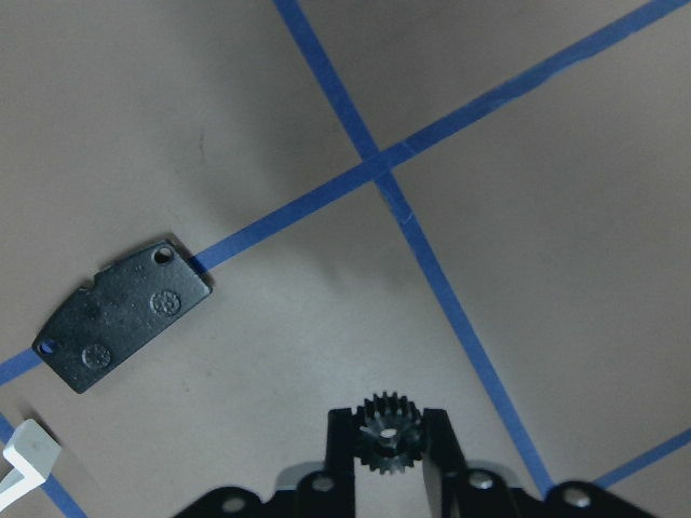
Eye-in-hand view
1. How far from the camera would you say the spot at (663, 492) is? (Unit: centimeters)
roughly 29.2 centimeters
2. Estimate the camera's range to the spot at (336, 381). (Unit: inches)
roughly 10.0 inches
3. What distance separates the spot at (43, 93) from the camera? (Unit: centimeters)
roughly 20.9 centimeters
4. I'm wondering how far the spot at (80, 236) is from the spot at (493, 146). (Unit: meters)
roughly 0.193 meters
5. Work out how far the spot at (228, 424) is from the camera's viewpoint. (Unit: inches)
roughly 10.0 inches
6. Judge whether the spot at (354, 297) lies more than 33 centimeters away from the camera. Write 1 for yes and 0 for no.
0
